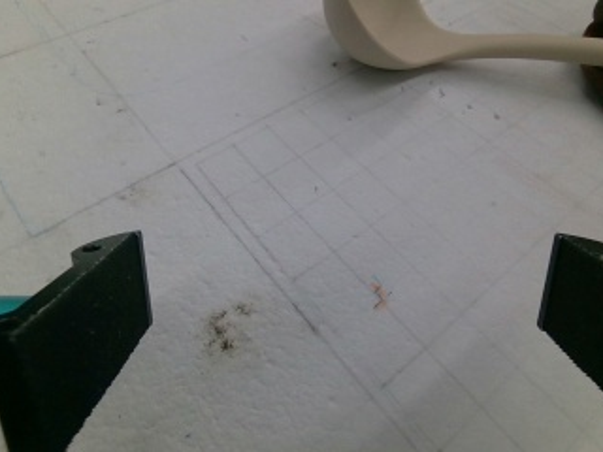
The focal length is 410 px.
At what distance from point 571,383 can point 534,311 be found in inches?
1.01

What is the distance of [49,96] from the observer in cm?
20.6

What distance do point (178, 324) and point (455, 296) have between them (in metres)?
0.100

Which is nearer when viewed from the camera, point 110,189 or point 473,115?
point 110,189

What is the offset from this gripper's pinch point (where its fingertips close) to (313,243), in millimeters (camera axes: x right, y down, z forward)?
(-5, 0, 48)

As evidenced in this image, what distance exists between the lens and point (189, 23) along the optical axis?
0.245 meters

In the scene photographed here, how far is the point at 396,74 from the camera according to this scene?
0.732 ft

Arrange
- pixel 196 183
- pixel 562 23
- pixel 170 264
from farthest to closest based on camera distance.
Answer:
pixel 562 23 → pixel 196 183 → pixel 170 264

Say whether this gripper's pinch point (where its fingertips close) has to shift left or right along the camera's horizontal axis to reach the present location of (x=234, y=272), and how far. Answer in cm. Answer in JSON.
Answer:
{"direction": "left", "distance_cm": 3.5}

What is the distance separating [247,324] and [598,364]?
100mm

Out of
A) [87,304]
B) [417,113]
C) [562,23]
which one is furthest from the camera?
[562,23]

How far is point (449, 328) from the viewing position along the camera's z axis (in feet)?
0.472

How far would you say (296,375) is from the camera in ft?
0.439

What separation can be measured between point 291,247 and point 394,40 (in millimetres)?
138

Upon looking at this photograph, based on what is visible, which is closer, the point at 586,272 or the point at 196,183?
the point at 586,272

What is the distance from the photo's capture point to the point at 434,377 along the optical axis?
0.441ft

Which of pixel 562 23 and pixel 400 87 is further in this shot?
pixel 562 23

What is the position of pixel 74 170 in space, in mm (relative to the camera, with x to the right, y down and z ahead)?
(-100, -24, 180)

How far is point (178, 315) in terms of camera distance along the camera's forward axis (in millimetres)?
144

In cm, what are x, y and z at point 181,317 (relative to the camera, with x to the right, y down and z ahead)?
(-4.2, 3.2, 14.4)

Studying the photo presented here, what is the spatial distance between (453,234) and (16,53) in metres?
0.248

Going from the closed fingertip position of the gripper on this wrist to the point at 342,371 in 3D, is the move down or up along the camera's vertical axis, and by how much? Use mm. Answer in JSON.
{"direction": "down", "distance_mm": 41}

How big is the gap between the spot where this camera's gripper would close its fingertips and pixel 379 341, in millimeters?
46

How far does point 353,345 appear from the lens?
140mm

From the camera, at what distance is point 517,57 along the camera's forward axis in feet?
0.695

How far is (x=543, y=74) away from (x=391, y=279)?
6.45 inches

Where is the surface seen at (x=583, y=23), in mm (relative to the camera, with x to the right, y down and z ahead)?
(180, -130, 258)
